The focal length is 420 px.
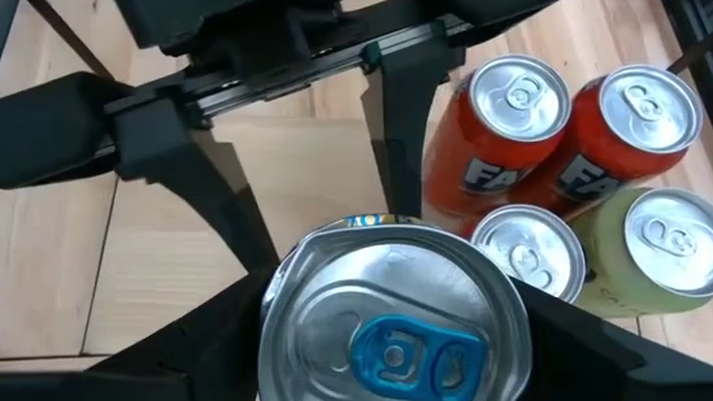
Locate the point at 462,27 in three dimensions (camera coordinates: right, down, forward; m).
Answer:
(0.035, -0.058, 0.143)

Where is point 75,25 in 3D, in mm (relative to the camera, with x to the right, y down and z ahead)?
(-301, -188, 440)

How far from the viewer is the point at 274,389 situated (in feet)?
0.24

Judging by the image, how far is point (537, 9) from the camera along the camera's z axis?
138 mm

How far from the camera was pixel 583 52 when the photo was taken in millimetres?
454

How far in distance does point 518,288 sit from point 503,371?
21 millimetres

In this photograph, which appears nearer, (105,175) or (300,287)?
(300,287)

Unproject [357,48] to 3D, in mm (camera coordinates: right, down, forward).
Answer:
(0, -52, 145)

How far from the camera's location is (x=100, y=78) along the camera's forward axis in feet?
0.43

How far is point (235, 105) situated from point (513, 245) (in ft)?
0.46

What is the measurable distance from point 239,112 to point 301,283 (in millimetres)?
350

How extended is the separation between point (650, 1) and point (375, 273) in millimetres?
566

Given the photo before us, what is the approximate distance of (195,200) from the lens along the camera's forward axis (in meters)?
0.14

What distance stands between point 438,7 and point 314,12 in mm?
41

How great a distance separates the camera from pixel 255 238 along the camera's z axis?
0.15m

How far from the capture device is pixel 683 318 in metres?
0.36

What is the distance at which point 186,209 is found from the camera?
331mm

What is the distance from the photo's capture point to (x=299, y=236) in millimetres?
326

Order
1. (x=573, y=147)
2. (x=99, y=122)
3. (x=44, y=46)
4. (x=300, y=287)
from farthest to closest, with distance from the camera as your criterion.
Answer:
1. (x=44, y=46)
2. (x=573, y=147)
3. (x=99, y=122)
4. (x=300, y=287)

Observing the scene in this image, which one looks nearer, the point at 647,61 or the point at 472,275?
the point at 472,275

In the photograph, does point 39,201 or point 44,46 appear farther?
point 44,46

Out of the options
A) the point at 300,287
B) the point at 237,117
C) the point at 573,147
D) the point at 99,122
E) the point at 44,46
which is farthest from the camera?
the point at 44,46

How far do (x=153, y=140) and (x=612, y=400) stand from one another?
132mm
